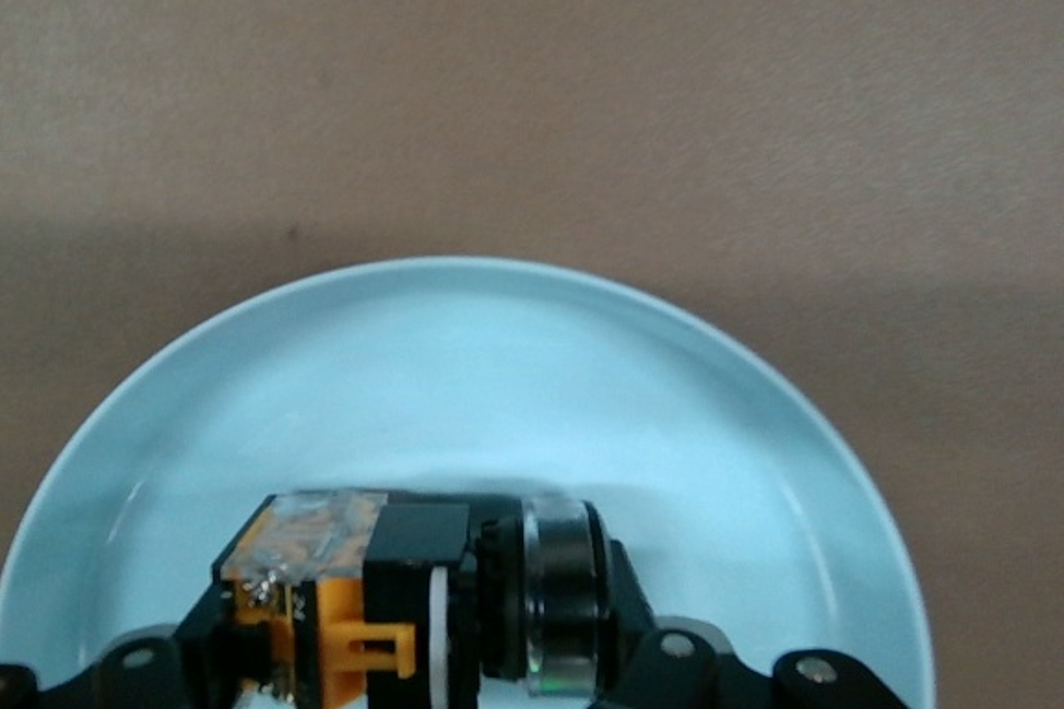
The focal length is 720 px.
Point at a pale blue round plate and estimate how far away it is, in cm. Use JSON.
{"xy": [428, 374], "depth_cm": 15.0}
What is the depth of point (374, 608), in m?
0.114
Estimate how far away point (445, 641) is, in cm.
11.3
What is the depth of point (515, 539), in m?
0.124
